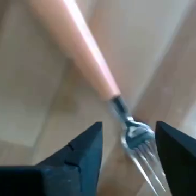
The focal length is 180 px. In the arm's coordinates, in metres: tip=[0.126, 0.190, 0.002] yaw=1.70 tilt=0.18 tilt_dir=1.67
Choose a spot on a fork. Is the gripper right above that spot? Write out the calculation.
Fork: pixel (100, 71)
Spot straight below the gripper: (125, 116)
Offset right in the picture: about -0.018 m
Offset up in the picture: about 0.035 m
Picture right, in the arm's axes = (cos(yaw), sin(yaw)) = (cos(1.70), sin(1.70)) = (-0.129, 0.992)
Picture up, in the arm's axes = (-sin(yaw), cos(yaw)) = (-0.992, -0.129)
Move = offset right * picture right + offset up * picture up = -0.018 * (-0.129, 0.992) + 0.035 * (-0.992, -0.129) = (-0.032, -0.022) m
New position = tip + move = (0.126, 0.190) + (-0.032, -0.022) = (0.094, 0.168) m
Distance to move = sqrt((-0.032)^2 + (-0.022)^2) = 0.039 m
Lined up (within 0.02 m)? 0.039 >= 0.02, so no
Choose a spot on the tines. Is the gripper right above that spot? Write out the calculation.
Tines: pixel (139, 142)
Spot straight below the gripper: (125, 116)
Offset right in the picture: about 0.012 m
Offset up in the picture: about -0.024 m
Picture right, in the arm's axes = (cos(yaw), sin(yaw)) = (cos(1.70), sin(1.70)) = (-0.129, 0.992)
Picture up, in the arm's axes = (-sin(yaw), cos(yaw)) = (-0.992, -0.129)
Move = offset right * picture right + offset up * picture up = 0.012 * (-0.129, 0.992) + (-0.024) * (-0.992, -0.129) = (0.022, 0.015) m
New position = tip + move = (0.126, 0.190) + (0.022, 0.015) = (0.148, 0.205) m
Distance to move = sqrt(0.022^2 + 0.015^2) = 0.027 m
Lined up (within 0.02 m)? 0.027 >= 0.02, so no
